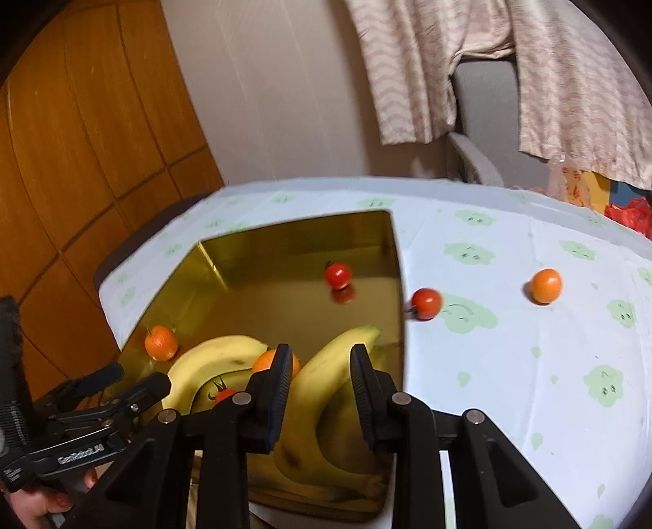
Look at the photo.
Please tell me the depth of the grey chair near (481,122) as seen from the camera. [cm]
Around 64.0 centimeters.
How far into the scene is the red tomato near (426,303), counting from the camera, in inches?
Estimated at 8.0 inches.
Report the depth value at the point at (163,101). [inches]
38.0 inches.
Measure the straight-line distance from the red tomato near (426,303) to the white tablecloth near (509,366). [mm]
Around 96 millimeters.
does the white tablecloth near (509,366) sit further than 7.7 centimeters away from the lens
Yes.
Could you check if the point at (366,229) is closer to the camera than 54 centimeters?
Yes.
